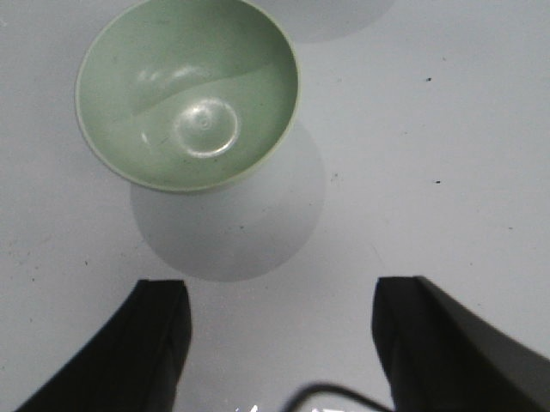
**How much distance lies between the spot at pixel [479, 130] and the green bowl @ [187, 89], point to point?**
Estimated: 8.6 in.

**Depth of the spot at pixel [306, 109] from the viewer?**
It's roughly 12.5 in from the lens.

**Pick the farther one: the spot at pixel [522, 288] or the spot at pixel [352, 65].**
The spot at pixel [352, 65], it's more distant.

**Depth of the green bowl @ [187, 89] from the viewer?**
I'd estimate 12.7 in.

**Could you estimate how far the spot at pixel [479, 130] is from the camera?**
It's roughly 12.2 in from the lens.

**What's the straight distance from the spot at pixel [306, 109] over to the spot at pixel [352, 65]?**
That's roughly 2.0 in.

